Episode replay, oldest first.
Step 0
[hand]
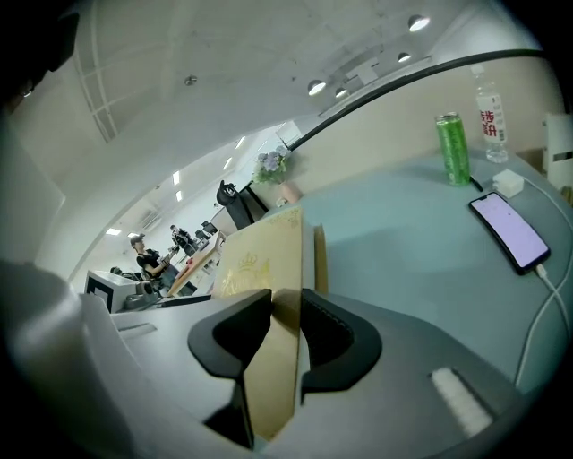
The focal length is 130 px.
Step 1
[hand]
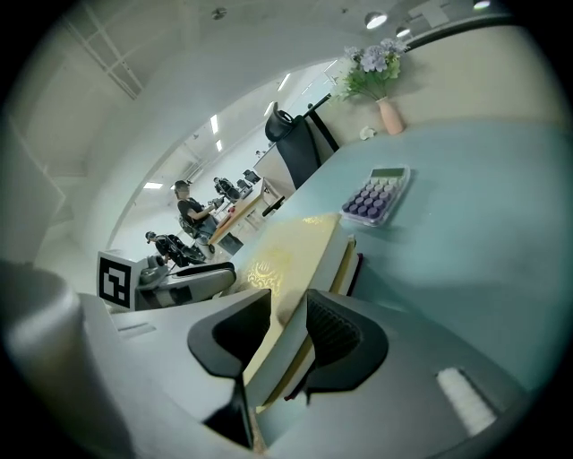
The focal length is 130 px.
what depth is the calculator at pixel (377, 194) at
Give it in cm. Approximately 20.6 cm.
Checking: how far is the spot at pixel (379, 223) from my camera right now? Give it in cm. Roughly 18.5 cm.
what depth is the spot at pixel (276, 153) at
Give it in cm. The depth is 121.6 cm.
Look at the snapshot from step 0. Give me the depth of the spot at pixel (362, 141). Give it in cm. About 42.2 cm.
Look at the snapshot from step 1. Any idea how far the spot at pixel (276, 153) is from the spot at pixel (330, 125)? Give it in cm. 72.3 cm or so.
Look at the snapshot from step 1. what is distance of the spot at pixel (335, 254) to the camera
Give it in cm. The depth is 12.7 cm.
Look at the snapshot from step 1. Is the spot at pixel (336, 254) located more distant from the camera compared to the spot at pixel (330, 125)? no
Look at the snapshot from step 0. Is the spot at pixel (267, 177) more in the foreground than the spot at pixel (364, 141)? no
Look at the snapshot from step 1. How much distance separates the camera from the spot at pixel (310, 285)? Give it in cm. Estimated at 10.9 cm.
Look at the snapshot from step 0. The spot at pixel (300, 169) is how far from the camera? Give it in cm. Looks like 66.0 cm.
